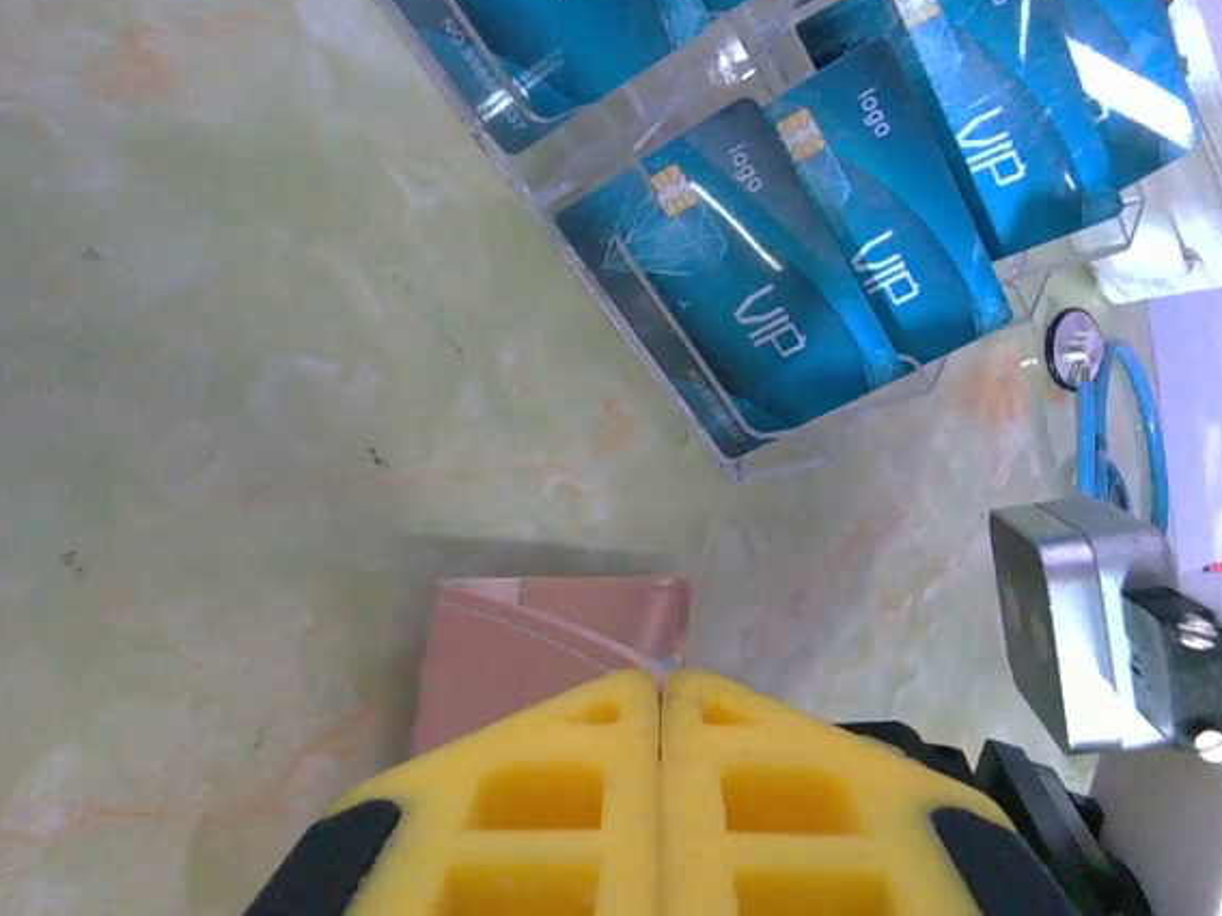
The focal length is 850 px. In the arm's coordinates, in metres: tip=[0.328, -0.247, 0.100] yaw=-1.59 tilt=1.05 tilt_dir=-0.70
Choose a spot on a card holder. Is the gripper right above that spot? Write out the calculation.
Card holder: at (533, 645)
Where the gripper would land: (311, 632)
Error right in the image ≈ 0.031 m
Error up in the image ≈ -0.002 m
Image right, in the arm's axes = (cos(yaw), sin(yaw)) = (cos(-1.59), sin(-1.59)) = (-0.019, -1.000)
Image up, in the arm's axes = (-sin(yaw), cos(yaw)) = (1.000, -0.019)
Move = error right · image right + error up · image up = 0.031 · (-0.019, -1.000) + (-0.002) · (1.000, -0.019) = (-0.003, -0.031) m
Goal = tip + move = (0.328, -0.247) + (-0.003, -0.031) = (0.325, -0.278) m
Distance to move = √((-0.003)² + (-0.031)²) = 0.031 m
Lined up (within 0.02 m)? 0.031 ≥ 0.02, so no
